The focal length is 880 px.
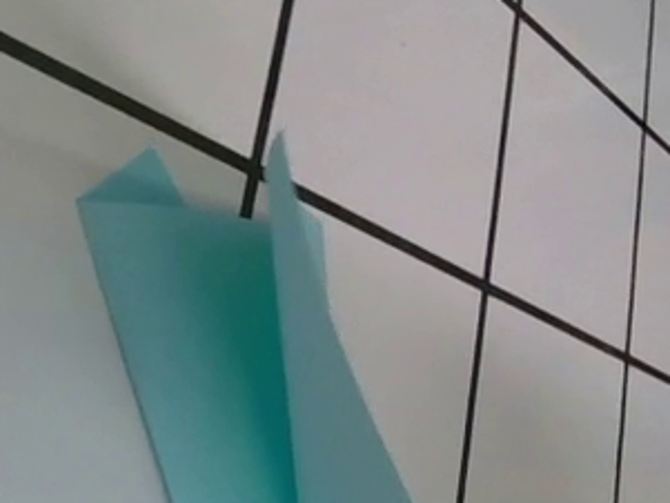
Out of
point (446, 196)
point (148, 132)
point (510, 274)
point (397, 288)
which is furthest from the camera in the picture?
point (510, 274)

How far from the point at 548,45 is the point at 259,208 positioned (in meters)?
0.158

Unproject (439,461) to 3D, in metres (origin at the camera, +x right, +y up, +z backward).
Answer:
(0.030, -0.061, -0.255)

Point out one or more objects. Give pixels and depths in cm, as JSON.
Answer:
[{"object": "paper plane", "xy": [281, 475], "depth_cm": 21.0}]

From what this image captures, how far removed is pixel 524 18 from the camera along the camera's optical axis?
0.310 m

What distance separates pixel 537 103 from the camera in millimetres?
312

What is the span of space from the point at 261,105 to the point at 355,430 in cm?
8.6

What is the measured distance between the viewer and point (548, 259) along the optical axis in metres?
0.310

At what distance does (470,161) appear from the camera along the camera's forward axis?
27.9 cm

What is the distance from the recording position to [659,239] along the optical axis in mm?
378

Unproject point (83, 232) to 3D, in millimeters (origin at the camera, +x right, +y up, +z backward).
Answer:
(-51, 4, -178)

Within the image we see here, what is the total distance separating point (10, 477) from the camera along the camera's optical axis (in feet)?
0.532

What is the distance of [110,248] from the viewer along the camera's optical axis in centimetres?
18.2

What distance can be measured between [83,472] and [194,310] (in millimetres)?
43

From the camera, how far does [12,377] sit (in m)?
0.164

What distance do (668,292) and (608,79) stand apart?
0.316ft

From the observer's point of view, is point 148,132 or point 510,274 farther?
point 510,274

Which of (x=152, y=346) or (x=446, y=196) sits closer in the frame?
(x=152, y=346)
